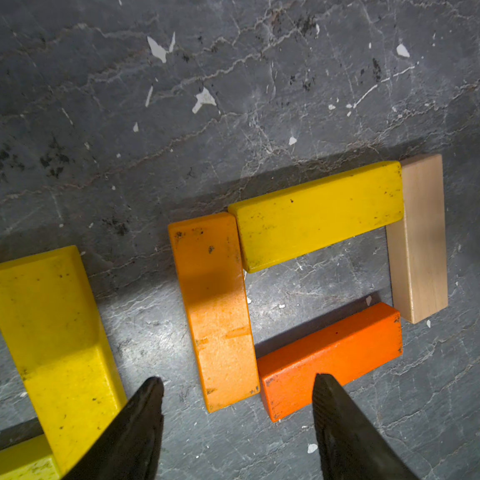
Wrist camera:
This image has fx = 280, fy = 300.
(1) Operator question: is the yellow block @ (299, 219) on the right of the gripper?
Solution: yes
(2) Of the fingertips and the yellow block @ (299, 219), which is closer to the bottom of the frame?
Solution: the fingertips
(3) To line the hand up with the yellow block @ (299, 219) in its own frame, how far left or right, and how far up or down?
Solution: 28 millimeters to the right, 37 millimeters up
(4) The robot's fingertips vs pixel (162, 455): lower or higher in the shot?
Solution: higher
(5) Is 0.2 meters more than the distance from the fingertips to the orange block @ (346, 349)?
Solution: yes
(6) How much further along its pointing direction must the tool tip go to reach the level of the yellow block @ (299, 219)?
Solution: 57 millimeters
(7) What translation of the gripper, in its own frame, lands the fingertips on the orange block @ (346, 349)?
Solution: 60 millimeters to the right, 32 millimeters down, 49 millimeters forward
